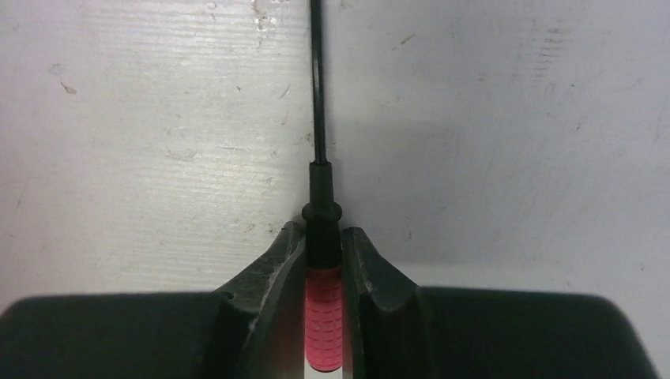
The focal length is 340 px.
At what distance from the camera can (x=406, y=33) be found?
11.8cm

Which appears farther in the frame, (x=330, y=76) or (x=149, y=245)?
(x=149, y=245)

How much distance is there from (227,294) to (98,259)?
0.123 metres

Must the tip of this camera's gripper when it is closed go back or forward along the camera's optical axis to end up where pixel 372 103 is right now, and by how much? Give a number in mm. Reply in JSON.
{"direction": "back", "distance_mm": 21}

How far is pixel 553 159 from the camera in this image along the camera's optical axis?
136 mm

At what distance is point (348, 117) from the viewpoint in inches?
5.13

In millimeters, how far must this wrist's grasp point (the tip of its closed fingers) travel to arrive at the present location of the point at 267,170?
36

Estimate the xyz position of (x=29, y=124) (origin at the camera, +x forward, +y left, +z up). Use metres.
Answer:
(0.133, 0.119, 0.025)

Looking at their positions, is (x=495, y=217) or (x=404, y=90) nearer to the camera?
(x=404, y=90)

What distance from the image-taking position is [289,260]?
0.099 metres

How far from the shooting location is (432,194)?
0.143m

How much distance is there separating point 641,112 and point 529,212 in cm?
5.4

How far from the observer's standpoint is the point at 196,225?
150 mm

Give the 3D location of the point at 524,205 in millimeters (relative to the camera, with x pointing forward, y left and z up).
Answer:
(144, -81, -7)

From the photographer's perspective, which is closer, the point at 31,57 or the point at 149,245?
the point at 31,57

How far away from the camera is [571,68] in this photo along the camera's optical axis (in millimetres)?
122

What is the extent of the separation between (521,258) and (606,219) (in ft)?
0.126

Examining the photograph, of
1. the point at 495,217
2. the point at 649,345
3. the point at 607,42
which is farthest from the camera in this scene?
the point at 649,345

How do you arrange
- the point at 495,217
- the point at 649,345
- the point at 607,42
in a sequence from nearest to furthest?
the point at 607,42
the point at 495,217
the point at 649,345

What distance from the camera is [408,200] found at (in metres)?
0.144

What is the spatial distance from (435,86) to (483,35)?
0.023 m

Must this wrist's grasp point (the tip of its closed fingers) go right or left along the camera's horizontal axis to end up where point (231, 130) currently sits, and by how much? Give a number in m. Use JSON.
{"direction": "left", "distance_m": 0.036}

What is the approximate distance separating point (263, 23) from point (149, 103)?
2.08 inches

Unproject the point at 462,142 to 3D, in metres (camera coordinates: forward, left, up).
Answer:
(0.134, -0.051, 0.018)

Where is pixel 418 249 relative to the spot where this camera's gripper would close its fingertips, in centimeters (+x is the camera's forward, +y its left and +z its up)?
(0.4, -4.1, -0.9)

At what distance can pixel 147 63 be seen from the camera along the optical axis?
0.123 metres

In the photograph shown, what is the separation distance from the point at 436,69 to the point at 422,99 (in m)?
0.011
